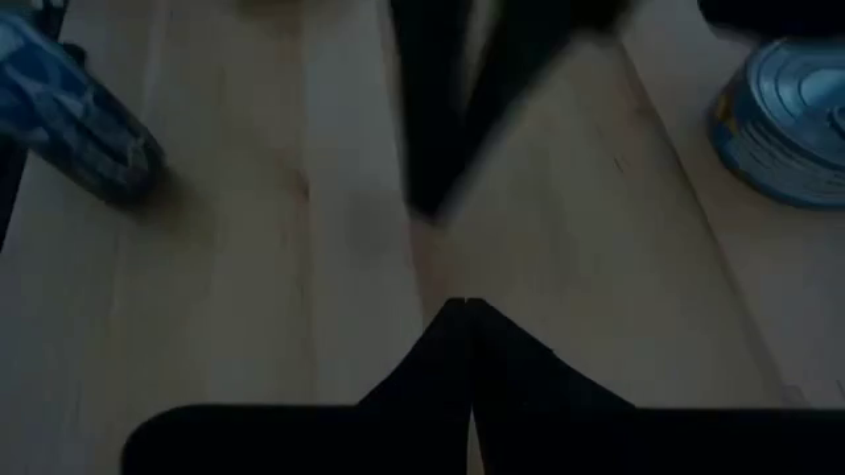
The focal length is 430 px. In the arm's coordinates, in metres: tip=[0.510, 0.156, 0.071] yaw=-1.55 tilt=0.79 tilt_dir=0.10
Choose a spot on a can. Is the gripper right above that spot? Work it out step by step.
Can: pixel (786, 119)
Where the gripper would land: (463, 359)
Offset right in the picture ≈ 0.144 m
Offset up in the picture ≈ 0.097 m
Picture right, in the arm's axes = (cos(yaw), sin(yaw)) = (cos(-1.55), sin(-1.55)) = (0.021, -1.000)
Picture up, in the arm's axes = (-sin(yaw), cos(yaw)) = (1.000, 0.021)
Move = offset right × picture right + offset up × picture up = 0.144 × (0.021, -1.000) + 0.097 × (1.000, 0.021) = (0.100, -0.142) m
New position = tip + move = (0.510, 0.156) + (0.100, -0.142) = (0.610, 0.014) m
Distance to move = √(0.100² + (-0.142)²) = 0.174 m
Lined up (within 0.02 m)? 0.174 ≥ 0.02, so no
